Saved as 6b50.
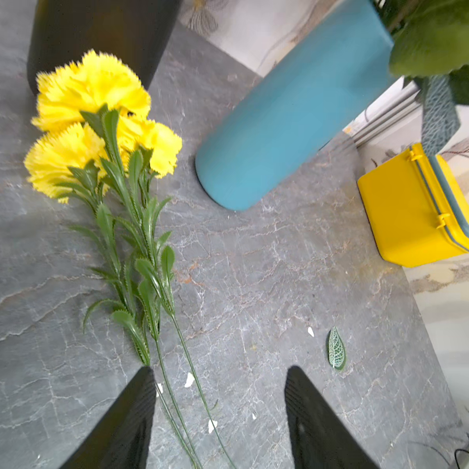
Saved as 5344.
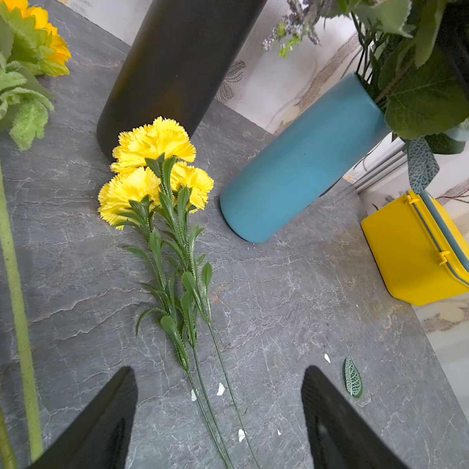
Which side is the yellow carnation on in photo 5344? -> left
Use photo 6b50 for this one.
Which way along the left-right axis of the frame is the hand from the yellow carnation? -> right
